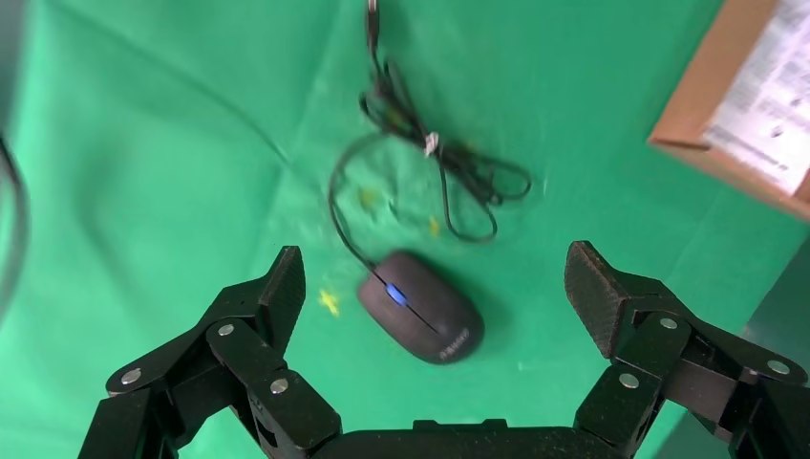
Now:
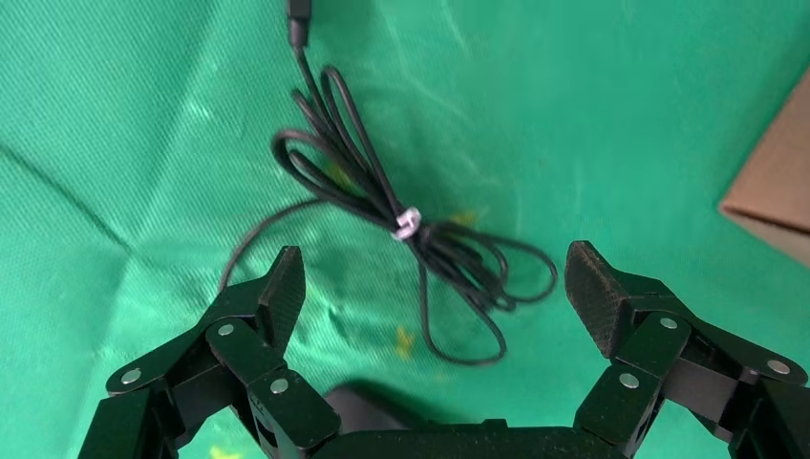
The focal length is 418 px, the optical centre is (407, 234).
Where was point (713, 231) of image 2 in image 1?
[647, 157]
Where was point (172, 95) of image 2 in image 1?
[310, 77]
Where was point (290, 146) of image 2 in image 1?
[368, 103]
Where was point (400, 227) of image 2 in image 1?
[429, 148]
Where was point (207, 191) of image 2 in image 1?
[325, 128]
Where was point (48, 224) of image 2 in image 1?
[249, 145]
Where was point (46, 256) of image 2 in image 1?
[247, 163]
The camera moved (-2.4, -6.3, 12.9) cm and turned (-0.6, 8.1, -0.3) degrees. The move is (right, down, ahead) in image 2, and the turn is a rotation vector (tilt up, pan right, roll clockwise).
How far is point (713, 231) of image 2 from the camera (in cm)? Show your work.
Same point in image 1: (647, 157)
Lens distortion: small
Corrected for the turn = (647, 157) rotated by (0.6, -8.1, 0.3) degrees = (575, 159)
Disparity in x = 575 - 713 = -138 px
Pixels from centre = 575 - 407 = 168 px
Depth = (focal length * move right - pixels from centre * move ahead) / disparity = (418 * (-2.4) - 168 * 12.9) / (-138) = (-1003.2 - 2167.2) / (-138) = -3170.4 / (-138) = 23.0 cm
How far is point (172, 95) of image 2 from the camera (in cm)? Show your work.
Same point in image 1: (310, 77)
Lens distortion: small
Corrected for the turn = (310, 77) rotated by (0.6, -8.1, 0.3) degrees = (246, 64)
Disparity in x = 246 - 172 = 74 px
Pixels from centre = 246 - 407 = -161 px
Depth = (focal length * move right - pixels from centre * move ahead) / disparity = (418 * (-2.4) - (-161) * 12.9) / 74 = (-1003.2 - (-2076.9)) / 74 = 1073.7 / 74 = 14.5 cm
